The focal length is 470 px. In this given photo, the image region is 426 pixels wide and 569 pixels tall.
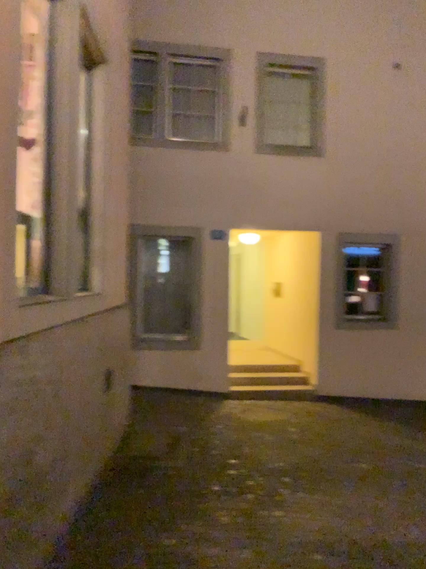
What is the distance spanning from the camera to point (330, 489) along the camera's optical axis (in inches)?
152

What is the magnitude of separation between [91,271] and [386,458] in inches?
135

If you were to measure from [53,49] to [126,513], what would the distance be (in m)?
3.15

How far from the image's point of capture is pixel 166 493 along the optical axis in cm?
360

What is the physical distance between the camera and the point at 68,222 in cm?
332

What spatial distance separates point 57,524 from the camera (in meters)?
2.62

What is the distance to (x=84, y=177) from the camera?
395 cm

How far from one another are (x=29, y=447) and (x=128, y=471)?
1.96m

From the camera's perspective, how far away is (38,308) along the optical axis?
8.08 ft

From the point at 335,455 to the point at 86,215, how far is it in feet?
10.8

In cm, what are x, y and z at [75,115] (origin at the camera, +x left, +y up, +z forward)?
(99, 118, 345)

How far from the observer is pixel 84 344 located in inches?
138

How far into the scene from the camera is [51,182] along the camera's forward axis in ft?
10.0

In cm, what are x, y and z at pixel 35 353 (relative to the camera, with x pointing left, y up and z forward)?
(88, -37, 237)

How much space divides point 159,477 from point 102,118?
3232mm

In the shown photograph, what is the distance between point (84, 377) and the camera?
11.3 ft

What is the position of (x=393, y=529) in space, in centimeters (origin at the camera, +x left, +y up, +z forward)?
(-124, -171, 325)

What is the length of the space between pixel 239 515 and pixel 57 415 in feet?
4.89
